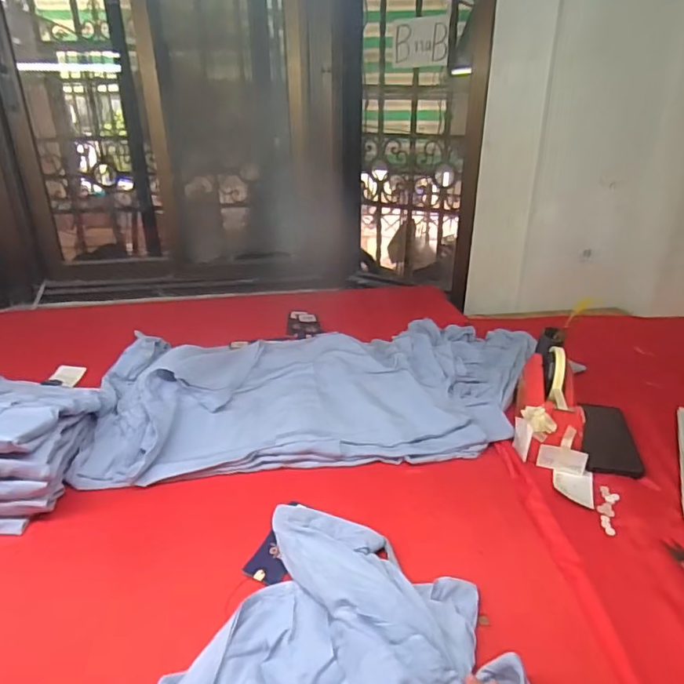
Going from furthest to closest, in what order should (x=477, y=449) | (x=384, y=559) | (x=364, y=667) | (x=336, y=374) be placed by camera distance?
(x=336, y=374) > (x=477, y=449) > (x=384, y=559) > (x=364, y=667)

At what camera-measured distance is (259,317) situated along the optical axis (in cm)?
121.3

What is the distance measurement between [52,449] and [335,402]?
41.4cm

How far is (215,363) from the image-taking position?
0.893 m

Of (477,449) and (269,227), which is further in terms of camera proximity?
(269,227)

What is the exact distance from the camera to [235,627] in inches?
20.22

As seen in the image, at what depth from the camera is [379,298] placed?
4.122ft

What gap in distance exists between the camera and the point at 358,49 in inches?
55.01

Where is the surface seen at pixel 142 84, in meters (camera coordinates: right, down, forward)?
(-0.524, -0.676, 1.362)

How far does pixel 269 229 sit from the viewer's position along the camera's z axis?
69.61 inches

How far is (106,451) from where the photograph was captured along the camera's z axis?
2.434ft

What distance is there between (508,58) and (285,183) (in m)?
0.814

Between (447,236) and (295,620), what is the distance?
1318 millimetres

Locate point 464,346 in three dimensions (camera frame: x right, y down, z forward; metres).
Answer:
(0.224, 0.008, 0.948)

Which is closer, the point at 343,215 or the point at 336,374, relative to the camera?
the point at 336,374

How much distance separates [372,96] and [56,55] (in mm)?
914

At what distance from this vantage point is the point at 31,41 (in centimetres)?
138.7

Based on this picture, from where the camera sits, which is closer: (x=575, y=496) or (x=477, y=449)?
(x=575, y=496)

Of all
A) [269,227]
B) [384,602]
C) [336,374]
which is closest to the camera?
[384,602]

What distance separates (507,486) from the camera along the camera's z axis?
0.708 meters

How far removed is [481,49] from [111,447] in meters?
1.095

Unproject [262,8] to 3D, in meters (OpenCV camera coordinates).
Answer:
(-0.215, -0.902, 1.403)

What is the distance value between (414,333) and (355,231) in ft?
2.291
